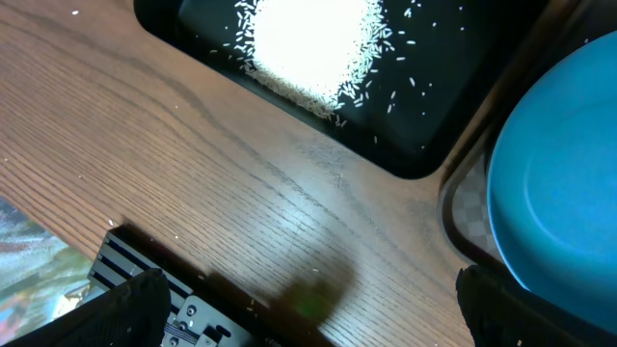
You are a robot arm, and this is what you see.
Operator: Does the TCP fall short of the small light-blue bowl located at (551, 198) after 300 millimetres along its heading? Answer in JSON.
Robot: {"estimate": false}
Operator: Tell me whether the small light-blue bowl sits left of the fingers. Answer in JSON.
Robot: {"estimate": false}
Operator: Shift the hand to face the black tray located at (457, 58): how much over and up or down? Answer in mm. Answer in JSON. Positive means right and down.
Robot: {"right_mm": 113, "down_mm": -47}
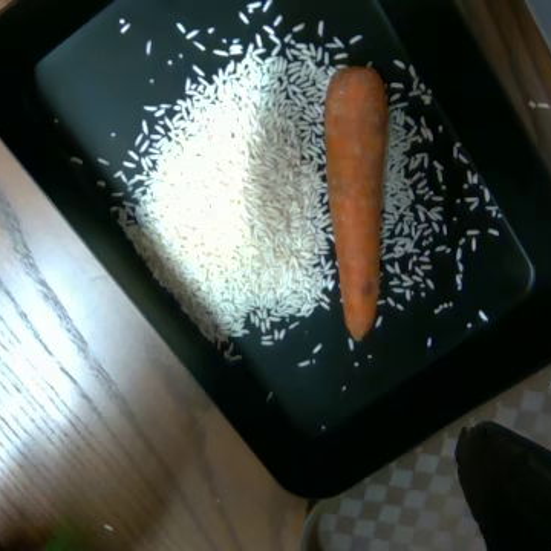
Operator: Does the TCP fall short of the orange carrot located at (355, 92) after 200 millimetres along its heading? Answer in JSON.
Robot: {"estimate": false}
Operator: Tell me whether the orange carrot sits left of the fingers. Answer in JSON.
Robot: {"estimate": false}
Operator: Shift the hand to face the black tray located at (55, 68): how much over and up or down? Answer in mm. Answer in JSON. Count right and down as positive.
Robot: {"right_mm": -79, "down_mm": -57}
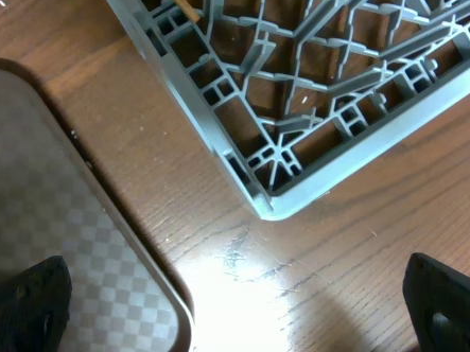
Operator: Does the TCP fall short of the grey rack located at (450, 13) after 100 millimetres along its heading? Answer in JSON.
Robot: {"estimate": true}
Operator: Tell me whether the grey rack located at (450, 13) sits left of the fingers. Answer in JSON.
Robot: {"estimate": false}
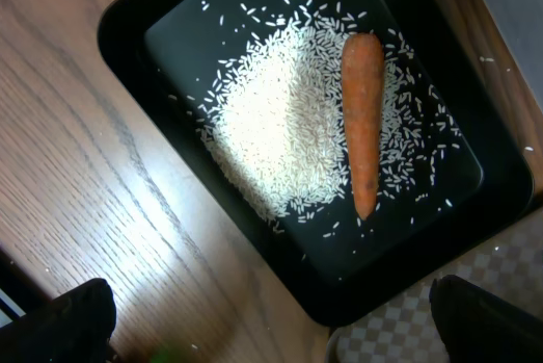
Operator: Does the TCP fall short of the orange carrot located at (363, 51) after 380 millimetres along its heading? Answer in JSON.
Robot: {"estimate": false}
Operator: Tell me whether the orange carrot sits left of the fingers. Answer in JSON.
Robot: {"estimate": false}
